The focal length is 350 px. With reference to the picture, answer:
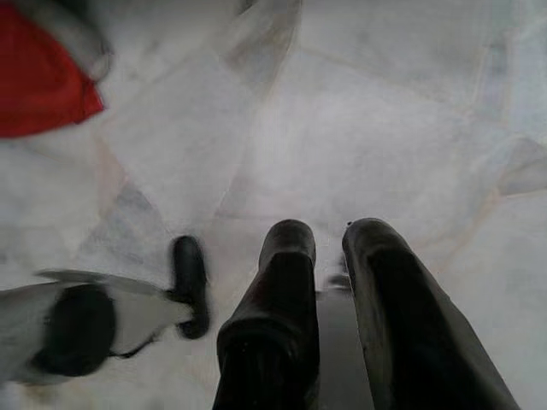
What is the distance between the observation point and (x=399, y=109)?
0.58 meters

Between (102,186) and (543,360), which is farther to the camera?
(102,186)

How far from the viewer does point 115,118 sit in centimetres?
69.1

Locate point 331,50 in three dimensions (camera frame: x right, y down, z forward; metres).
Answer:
(0.102, -0.263, 0.598)

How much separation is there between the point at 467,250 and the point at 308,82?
0.39m

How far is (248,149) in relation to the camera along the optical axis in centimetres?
63.4

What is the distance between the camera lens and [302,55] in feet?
1.99

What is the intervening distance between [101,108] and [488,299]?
79.3cm

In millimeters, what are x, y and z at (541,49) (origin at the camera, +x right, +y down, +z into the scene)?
(415, -234, 529)

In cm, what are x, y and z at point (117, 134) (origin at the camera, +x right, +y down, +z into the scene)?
(-31.1, -13.5, 69.1)

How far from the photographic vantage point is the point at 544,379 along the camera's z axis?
0.55 metres

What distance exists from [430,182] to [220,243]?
0.39m

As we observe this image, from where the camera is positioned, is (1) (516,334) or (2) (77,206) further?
(2) (77,206)

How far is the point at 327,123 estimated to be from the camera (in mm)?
603

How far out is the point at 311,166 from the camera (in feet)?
2.00

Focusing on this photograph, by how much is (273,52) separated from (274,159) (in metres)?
0.19

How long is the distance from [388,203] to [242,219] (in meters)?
0.26

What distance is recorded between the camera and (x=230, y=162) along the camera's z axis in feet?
2.10

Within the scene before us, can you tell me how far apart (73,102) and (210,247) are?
0.38 m

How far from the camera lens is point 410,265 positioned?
0.230 ft

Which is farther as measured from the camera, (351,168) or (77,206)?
(77,206)
